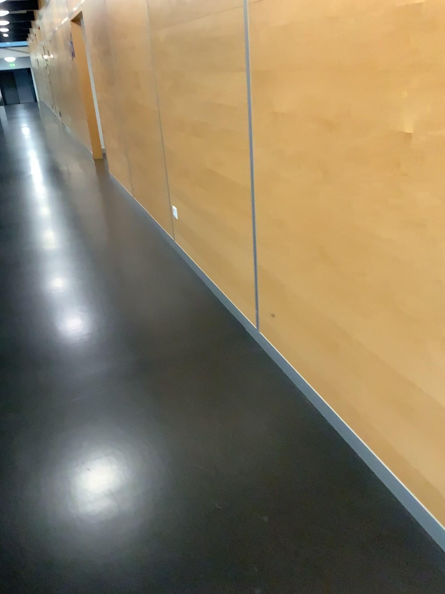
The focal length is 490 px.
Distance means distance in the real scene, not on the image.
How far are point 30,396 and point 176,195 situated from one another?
1.85 meters

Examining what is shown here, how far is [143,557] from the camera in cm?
153

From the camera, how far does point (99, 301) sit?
3.20 m

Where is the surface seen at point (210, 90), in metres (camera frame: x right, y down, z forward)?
(-0.05, -1.02, 2.52)

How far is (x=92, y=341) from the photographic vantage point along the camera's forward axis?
275cm

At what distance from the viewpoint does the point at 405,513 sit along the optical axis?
159 centimetres

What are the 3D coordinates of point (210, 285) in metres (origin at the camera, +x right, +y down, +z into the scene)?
(-0.07, -0.03, 3.28)

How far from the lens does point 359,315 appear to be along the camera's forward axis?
1.66 m

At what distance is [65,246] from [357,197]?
3.28 metres

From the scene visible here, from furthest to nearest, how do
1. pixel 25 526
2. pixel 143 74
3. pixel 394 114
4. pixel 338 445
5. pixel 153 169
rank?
pixel 153 169 > pixel 143 74 > pixel 338 445 > pixel 25 526 > pixel 394 114

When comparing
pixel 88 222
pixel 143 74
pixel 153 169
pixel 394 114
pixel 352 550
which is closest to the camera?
pixel 394 114

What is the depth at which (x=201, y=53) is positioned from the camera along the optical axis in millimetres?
2541

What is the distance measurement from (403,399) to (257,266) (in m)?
1.10

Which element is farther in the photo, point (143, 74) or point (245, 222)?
point (143, 74)

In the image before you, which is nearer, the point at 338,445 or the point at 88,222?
the point at 338,445

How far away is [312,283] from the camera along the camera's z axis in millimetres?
1927

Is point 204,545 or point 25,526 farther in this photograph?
point 25,526

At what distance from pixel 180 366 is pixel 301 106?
1364 mm

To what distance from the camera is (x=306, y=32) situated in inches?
63.0

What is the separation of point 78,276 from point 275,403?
2.05 metres

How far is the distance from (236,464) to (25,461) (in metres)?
0.83

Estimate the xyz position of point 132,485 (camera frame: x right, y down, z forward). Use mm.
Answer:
(-326, 708, 1791)

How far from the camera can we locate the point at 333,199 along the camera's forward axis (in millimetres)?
1658
